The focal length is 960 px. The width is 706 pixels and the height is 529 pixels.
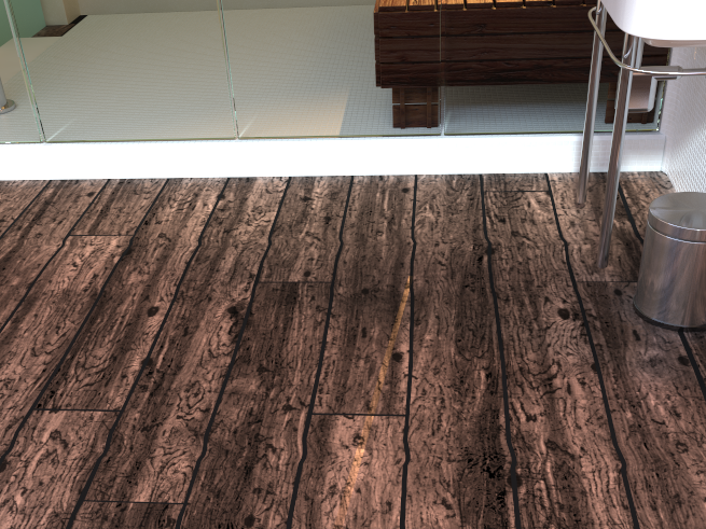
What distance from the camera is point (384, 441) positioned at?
6.56 ft

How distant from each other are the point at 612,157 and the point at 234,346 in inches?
40.5

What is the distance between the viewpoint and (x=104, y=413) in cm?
212

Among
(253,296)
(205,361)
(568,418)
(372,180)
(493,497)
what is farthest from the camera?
(372,180)

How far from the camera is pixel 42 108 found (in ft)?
10.6

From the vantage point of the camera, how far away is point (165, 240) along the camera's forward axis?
9.40 feet

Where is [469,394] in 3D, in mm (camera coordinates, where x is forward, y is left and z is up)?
(2131, -258, -291)

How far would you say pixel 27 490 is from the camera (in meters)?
1.90

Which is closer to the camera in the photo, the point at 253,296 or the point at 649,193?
the point at 253,296

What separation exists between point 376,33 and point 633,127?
88 centimetres

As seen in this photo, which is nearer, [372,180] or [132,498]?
[132,498]

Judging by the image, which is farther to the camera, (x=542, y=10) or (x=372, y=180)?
(x=372, y=180)

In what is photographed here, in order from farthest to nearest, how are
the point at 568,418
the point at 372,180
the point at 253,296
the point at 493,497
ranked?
1. the point at 372,180
2. the point at 253,296
3. the point at 568,418
4. the point at 493,497

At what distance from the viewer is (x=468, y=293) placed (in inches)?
99.2

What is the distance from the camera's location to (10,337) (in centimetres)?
241

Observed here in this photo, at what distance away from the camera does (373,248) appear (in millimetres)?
2769

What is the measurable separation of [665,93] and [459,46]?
66 centimetres

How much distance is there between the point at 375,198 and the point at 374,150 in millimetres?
207

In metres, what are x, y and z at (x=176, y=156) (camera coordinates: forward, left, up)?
(3.25, 0.60, 0.37)

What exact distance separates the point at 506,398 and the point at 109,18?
5.92 feet

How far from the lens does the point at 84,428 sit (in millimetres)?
2071

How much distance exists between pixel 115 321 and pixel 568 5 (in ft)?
5.37

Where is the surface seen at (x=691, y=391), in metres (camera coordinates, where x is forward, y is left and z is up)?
(2.11, -0.74, -0.28)
